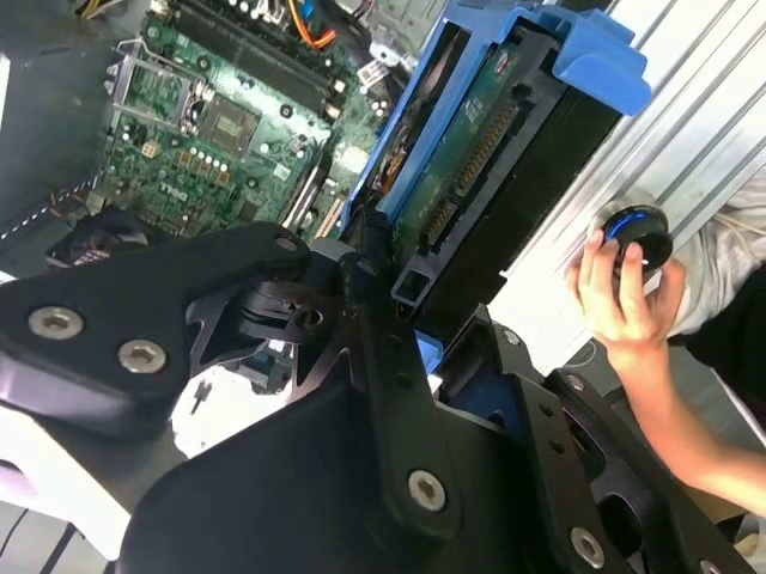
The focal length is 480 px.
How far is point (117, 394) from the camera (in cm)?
6.1
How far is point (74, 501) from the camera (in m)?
0.064
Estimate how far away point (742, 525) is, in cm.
172.4
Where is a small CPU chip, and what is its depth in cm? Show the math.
Pixel: (230, 126)
Edge pixels: (206, 114), (250, 138)
Size in pixels = √((250 - 206)² + (138 - 114)²) = 50 px
Real size ≈ 4.2 cm
Distance from the camera = focal length · real size / size in pixels = 480 · 4.2 / 50 = 40.3 cm
